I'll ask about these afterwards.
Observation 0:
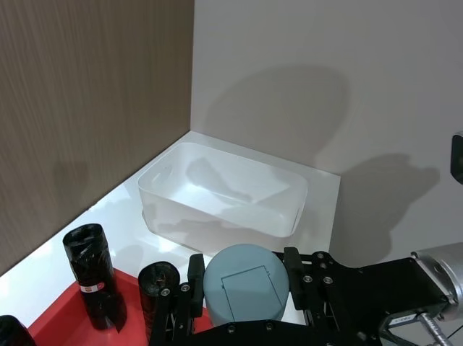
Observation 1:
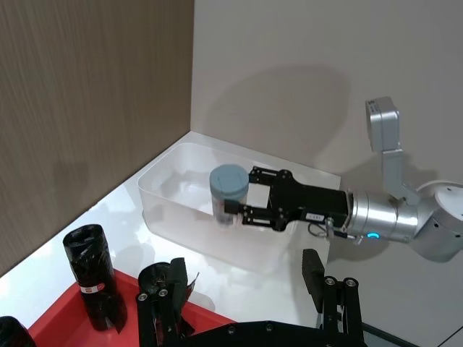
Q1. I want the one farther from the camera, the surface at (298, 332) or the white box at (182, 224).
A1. the white box at (182, 224)

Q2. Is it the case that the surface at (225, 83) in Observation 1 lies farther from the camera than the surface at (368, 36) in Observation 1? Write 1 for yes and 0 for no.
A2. 1

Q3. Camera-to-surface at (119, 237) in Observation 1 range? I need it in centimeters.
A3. about 56.2 centimeters

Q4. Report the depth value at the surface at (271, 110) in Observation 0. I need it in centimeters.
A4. about 79.3 centimeters

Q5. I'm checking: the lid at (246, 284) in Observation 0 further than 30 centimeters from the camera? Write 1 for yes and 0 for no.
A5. 0

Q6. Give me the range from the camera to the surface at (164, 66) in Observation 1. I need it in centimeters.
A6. about 70.0 centimeters

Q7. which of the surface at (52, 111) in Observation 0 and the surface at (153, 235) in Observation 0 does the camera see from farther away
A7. the surface at (153, 235) in Observation 0

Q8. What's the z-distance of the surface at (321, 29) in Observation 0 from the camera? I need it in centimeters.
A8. about 64.6 centimeters

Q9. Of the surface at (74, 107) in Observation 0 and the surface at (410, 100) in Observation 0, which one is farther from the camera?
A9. the surface at (410, 100) in Observation 0

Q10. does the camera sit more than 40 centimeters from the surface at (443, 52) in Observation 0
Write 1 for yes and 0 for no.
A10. 1

